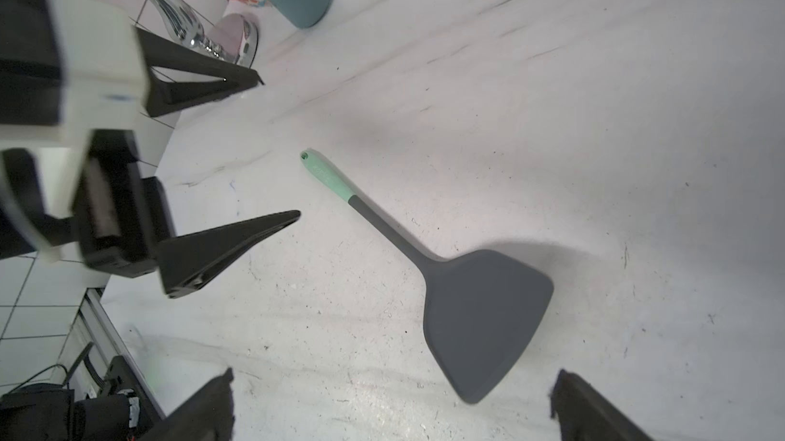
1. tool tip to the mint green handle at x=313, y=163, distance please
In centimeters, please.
33.1 centimetres
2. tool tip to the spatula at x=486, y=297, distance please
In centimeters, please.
17.1 centimetres
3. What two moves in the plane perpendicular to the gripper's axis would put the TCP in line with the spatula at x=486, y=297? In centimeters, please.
7.2 centimetres to the right, 8.0 centimetres down
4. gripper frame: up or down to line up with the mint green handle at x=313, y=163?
down
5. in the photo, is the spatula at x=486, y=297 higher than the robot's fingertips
yes
